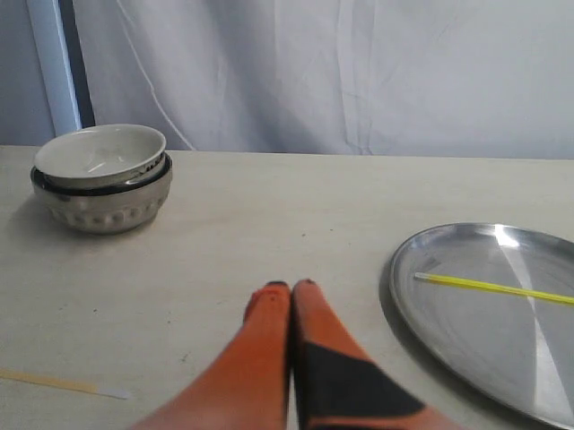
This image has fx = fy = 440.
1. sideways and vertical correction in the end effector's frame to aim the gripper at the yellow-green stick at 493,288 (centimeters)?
To center the yellow-green stick at 493,288 on the tool axis, the gripper moves 20.3 cm right and 16.9 cm down.
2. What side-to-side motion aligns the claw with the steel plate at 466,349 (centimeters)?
In the left-right direction, the steel plate at 466,349 is displaced from the claw by 14.8 cm right.
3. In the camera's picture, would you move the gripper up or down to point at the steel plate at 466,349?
In the gripper's camera frame, the direction toward the steel plate at 466,349 is down.
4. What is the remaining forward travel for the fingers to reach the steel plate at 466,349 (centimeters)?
Measured along the approach axis, the fingertips are short of the steel plate at 466,349 by 20.0 cm.
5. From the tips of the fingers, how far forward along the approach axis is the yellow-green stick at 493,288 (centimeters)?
The axial distance from the jaws to the yellow-green stick at 493,288 is 27.8 cm.
